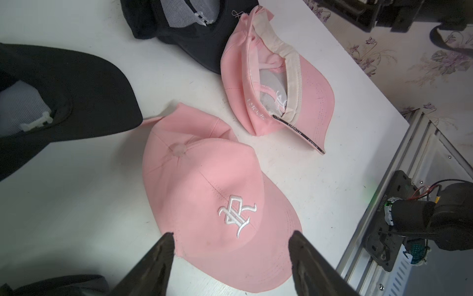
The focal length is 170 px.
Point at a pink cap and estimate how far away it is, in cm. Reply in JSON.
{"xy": [279, 94], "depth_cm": 33.1}
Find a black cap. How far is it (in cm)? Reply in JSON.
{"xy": [84, 88], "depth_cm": 23.0}
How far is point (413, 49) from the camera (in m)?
0.414
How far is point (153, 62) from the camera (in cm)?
29.3
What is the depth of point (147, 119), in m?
0.256
